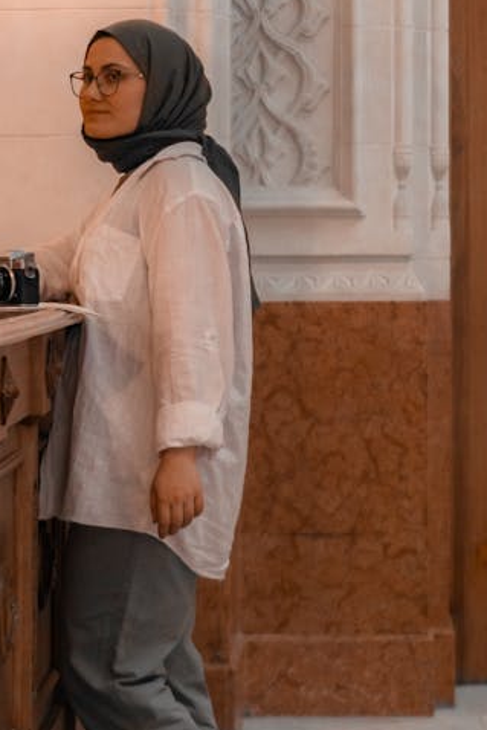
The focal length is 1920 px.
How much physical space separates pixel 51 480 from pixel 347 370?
1.91 m

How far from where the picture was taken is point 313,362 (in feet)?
17.4

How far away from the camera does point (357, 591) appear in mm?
5413

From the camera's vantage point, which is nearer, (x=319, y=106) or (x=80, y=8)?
(x=80, y=8)

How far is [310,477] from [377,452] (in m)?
0.20

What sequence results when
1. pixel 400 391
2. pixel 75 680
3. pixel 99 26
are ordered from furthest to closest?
pixel 400 391, pixel 99 26, pixel 75 680

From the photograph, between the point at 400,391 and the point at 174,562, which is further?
the point at 400,391

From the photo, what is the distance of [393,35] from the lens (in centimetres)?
533

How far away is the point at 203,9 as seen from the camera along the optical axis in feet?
15.5

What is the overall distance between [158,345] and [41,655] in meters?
0.63

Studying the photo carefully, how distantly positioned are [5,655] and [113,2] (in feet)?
6.55

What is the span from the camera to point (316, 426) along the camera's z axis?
5.34 m

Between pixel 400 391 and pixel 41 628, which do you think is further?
pixel 400 391

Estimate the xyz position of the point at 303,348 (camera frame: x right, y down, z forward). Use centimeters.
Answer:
(16, -4, 531)

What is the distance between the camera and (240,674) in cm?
530

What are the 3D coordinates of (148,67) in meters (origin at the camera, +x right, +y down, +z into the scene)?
(-0.18, -0.56, 3.58)

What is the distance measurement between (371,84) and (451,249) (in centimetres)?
61

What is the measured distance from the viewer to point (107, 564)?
349 cm

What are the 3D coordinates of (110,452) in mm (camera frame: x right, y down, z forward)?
(-240, 158, 3474)

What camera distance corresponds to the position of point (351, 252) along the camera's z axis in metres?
5.30

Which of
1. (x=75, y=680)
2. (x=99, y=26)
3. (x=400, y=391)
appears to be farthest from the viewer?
(x=400, y=391)

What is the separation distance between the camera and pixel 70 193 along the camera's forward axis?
451cm

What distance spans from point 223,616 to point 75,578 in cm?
154
